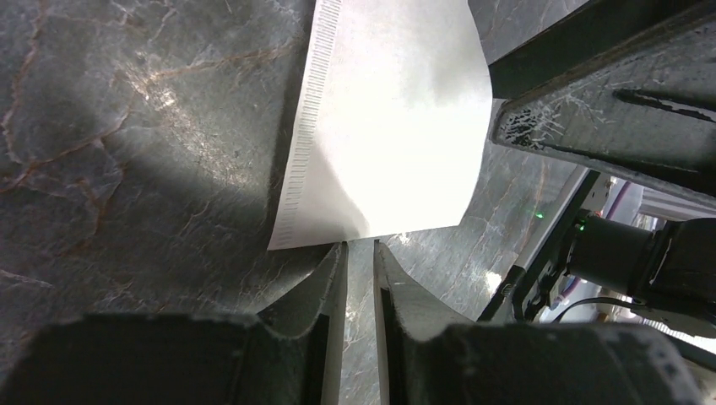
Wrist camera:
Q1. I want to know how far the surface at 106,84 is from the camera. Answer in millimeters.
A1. Roughly 83 millimeters

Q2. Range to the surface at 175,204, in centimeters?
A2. Roughly 10.2 centimeters

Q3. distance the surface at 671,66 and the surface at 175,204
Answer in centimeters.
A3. Roughly 14.3 centimeters

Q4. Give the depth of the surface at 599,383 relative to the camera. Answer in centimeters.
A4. Roughly 3.0 centimeters

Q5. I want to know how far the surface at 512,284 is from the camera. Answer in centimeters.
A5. Roughly 30.5 centimeters

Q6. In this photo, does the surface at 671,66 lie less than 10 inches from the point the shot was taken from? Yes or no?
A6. Yes

